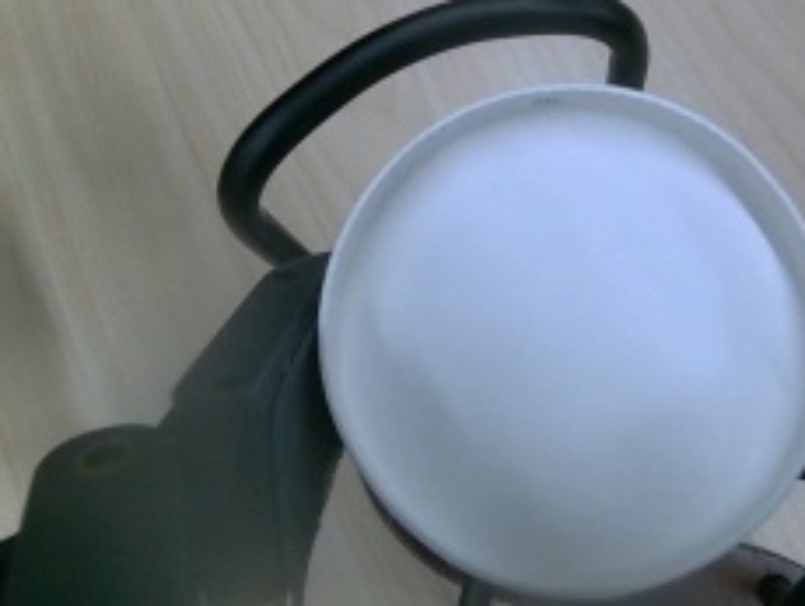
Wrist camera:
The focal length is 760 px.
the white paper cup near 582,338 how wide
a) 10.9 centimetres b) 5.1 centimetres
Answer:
b) 5.1 centimetres
